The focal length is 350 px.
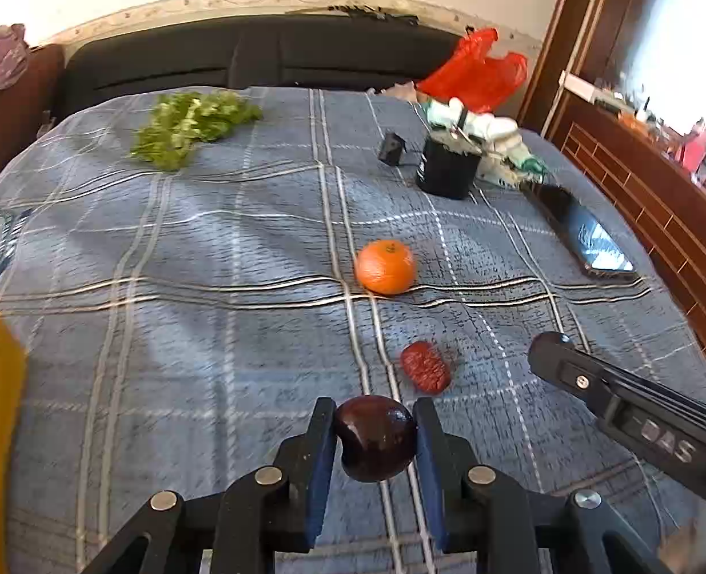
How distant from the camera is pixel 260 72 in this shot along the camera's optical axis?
1.104 m

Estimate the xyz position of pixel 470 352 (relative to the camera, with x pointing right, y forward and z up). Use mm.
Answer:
(69, 196, -38)

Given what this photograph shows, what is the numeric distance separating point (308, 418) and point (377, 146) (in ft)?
1.051

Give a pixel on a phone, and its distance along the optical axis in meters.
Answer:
(583, 235), 0.303 meters

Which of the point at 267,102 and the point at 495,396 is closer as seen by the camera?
the point at 495,396

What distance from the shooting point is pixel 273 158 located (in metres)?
0.330

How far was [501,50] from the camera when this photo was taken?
50.62 inches

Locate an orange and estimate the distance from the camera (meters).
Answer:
(386, 267), 0.213 meters

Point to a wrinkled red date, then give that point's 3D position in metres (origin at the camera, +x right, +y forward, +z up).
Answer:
[426,367], at (0.038, 0.177, -0.042)

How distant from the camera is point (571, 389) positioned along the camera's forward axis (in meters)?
0.133

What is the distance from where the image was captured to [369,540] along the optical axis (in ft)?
0.407

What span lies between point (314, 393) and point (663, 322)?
0.318 metres

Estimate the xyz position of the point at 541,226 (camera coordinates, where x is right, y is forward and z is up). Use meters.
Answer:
(0.184, 0.307, 0.063)

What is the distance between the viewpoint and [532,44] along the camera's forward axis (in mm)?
1260

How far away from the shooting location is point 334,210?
27.6 cm

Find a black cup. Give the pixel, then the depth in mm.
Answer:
[449, 169], 305 mm

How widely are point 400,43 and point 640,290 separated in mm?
1313

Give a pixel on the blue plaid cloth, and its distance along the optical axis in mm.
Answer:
(206, 275), 215 mm

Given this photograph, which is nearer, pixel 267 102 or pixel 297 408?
pixel 297 408

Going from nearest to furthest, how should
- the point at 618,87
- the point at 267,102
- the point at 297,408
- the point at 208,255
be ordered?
the point at 297,408, the point at 208,255, the point at 267,102, the point at 618,87

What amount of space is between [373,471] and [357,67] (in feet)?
4.567

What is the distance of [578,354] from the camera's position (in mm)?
137

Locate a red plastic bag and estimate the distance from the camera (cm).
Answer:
(474,69), 86.5 cm
